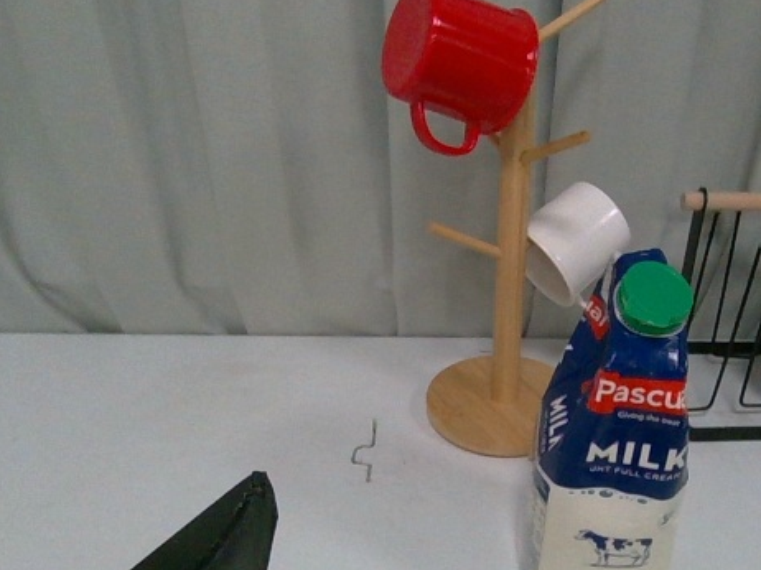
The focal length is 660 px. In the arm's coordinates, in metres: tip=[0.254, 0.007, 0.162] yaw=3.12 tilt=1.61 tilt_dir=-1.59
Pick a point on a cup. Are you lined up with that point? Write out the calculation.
Cup: pixel (458, 51)
Spot straight below the gripper: below the picture
Gap right in the picture ≈ -0.016 m
Gap up in the picture ≈ 0.305 m
Picture right, in the arm's axes = (cos(yaw), sin(yaw)) = (cos(3.12), sin(3.12)) = (-1.000, 0.022)
Picture up, in the arm's axes = (-sin(yaw), cos(yaw)) = (-0.022, -1.000)
Move = gap right × picture right + gap up × picture up = -0.016 × (-1.000, 0.022) + 0.305 × (-0.022, -1.000) = (0.009, -0.305) m
Goal = tip + move = (0.254, 0.007) + (0.009, -0.305) = (0.263, -0.298) m
Length of the move = √(0.009² + (-0.305)²) = 0.305 m
Lined up (within 0.02 m)? 0.305 ≥ 0.02, so no
